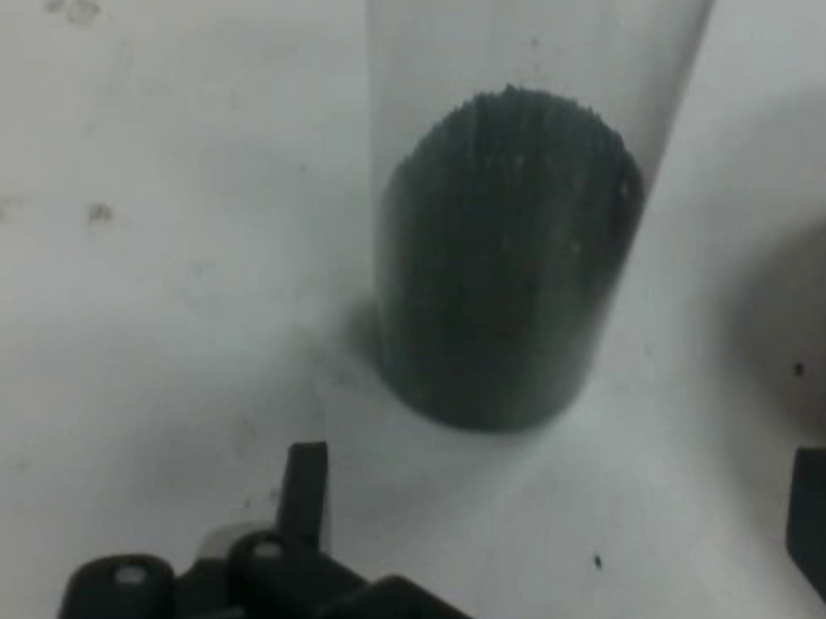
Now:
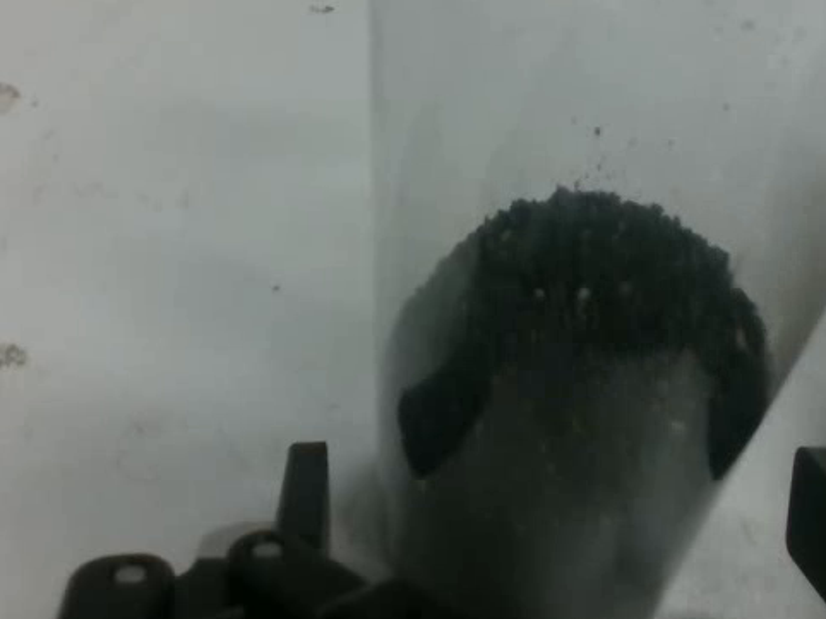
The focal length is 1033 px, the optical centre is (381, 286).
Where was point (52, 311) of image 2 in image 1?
[130, 181]
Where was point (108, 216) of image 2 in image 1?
[172, 110]
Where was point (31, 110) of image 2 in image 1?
[109, 23]
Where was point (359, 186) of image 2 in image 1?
[371, 91]
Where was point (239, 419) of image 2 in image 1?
[273, 265]
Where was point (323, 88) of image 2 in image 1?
[345, 10]
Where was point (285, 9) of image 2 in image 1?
out of view
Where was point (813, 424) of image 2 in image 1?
[712, 281]
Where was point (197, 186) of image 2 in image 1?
[242, 87]
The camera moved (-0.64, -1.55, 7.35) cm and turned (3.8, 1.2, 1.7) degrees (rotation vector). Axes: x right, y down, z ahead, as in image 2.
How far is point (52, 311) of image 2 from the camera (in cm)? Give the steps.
Same point in image 1: (130, 181)
Lens distortion: small
Corrected for the turn = (130, 181) rotated by (-3.8, -1.2, -1.7) degrees = (106, 257)
Shift in x = 106 - 52 = 54 px
Pixels from centre = 106 - 381 = -275 px
Depth = (focal length × move right - pixels from centre × move ahead) / shift = (1033 × (-0.64) - (-275) × 7.35) / 54 = (-661.12 - (-2021.25)) / 54 = 1360.13 / 54 = 25.2 cm
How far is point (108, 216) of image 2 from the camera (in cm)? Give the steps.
Same point in image 1: (172, 110)
Lens distortion: small
Corrected for the turn = (172, 110) rotated by (-3.8, -1.2, -1.7) degrees = (147, 186)
Shift in x = 147 - 108 = 39 px
Pixels from centre = 147 - 381 = -234 px
Depth = (focal length × move right - pixels from centre × move ahead) / shift = (1033 × (-0.64) - (-234) × 7.35) / 39 = (-661.12 - (-1719.9)) / 39 = 1058.78 / 39 = 27.1 cm
